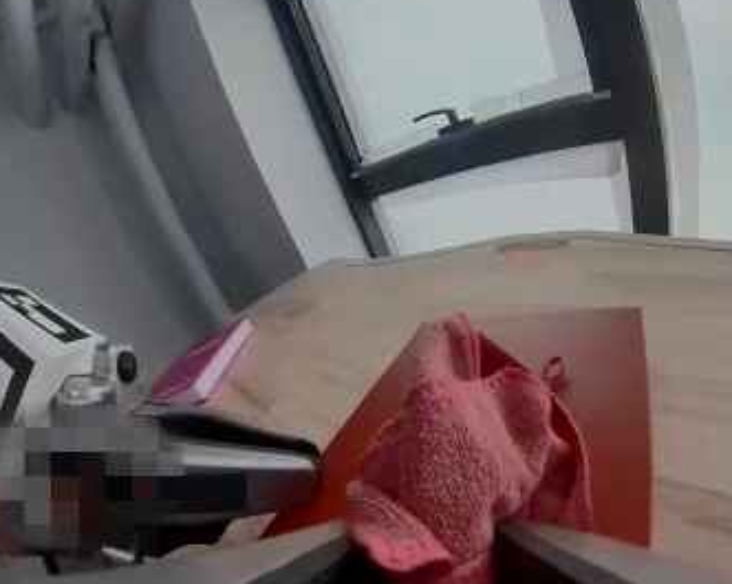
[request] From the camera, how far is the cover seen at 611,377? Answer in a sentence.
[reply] Looking through the camera, the cover seen at 611,377 is about 13.3 centimetres away.
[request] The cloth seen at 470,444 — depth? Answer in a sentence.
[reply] The depth of the cloth seen at 470,444 is 7.9 centimetres.
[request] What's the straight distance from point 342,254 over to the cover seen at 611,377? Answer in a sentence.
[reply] The 3D distance between point 342,254 and the cover seen at 611,377 comes to 111.8 centimetres.
